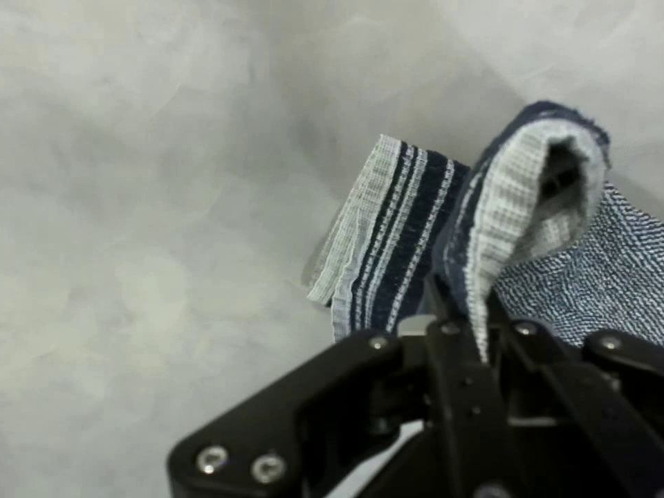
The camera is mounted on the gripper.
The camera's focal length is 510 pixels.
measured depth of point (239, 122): 13.5 in.
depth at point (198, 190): 14.0 in.
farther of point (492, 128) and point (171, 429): Point (171, 429).
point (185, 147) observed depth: 13.8 in.
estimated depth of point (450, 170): 13.1 in.
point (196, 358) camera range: 15.3 in.
